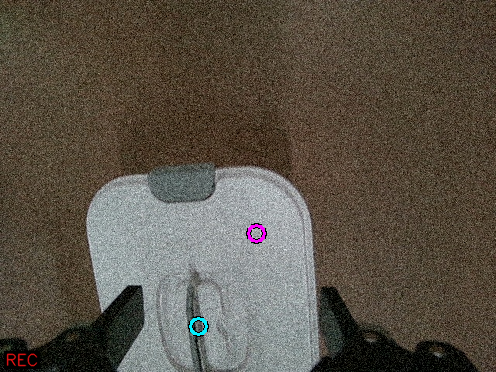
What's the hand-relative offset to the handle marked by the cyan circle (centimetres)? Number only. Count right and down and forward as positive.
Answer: [-4.5, +9.6, +14.4]
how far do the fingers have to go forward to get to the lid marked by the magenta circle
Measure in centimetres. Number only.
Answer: 12.3
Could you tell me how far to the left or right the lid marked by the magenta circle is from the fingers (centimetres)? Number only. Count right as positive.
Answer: +1.5
